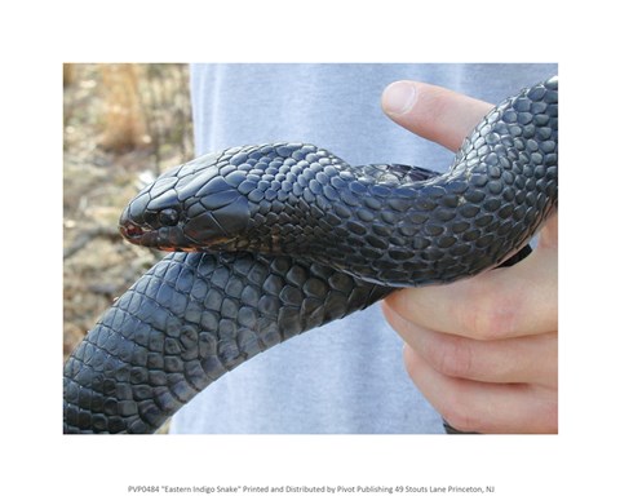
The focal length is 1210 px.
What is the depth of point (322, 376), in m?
0.592
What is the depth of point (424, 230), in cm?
43.1
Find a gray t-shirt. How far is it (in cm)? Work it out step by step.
Pixel: (357, 134)
Edges: (306, 433), (349, 65)
Size in pixels = sqrt((349 - 306)**2 + (433 - 65)**2) = 371 px
Real size ~ 18.0 cm
Distance from the camera = focal length * real size / size in pixels = 1210 * 18.0 / 371 = 58.7 cm
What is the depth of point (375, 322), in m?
0.590
